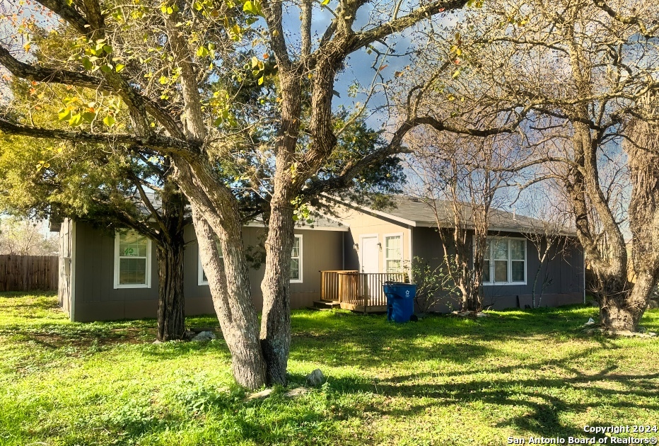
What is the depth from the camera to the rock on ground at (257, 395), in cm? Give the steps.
Edge pixels: (245, 400), (273, 390)
True size across the line of sight: about 30.9 cm
Size in pixels = sqrt((273 - 245)^2 + (400 - 390)^2) = 30 px
Focal length: about 470 px
Depth = focal length * true size / size in pixels = 470 * 30.9 / 30 = 484.1 cm
